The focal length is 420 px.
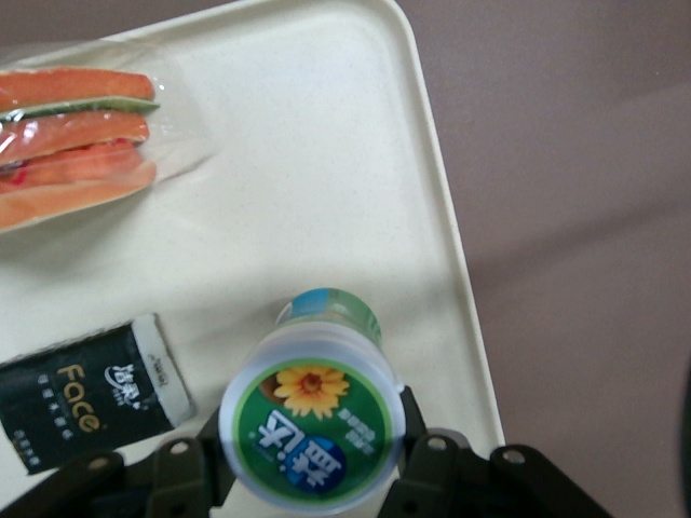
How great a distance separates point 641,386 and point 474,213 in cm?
13.0

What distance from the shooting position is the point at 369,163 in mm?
201

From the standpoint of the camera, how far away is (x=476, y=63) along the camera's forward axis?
19.8 cm

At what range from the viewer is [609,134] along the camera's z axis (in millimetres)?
202

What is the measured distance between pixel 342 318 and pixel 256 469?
0.06 m

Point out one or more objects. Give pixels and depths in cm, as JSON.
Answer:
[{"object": "black packet", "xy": [93, 394], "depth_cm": 18.4}, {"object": "green gum", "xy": [311, 426], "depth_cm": 11.8}, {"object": "tray", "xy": [324, 162], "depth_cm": 20.1}, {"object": "wrapped sandwich", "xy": [77, 141], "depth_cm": 15.9}]

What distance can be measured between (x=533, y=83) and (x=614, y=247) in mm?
92

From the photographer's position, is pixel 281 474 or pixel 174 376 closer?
pixel 281 474

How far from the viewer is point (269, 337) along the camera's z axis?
0.13m

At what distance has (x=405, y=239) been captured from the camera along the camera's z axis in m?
0.21

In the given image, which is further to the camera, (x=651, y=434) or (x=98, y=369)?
(x=651, y=434)

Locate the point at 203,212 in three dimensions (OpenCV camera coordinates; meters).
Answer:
(-0.072, -0.023, 0.203)

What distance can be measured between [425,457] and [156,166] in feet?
0.57

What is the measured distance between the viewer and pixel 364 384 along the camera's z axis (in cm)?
11.6

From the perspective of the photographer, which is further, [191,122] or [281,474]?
[191,122]

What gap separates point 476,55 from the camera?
19.7 cm

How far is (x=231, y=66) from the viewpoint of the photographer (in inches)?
7.66

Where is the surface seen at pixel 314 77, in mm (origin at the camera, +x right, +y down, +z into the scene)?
(-17, -86, 196)
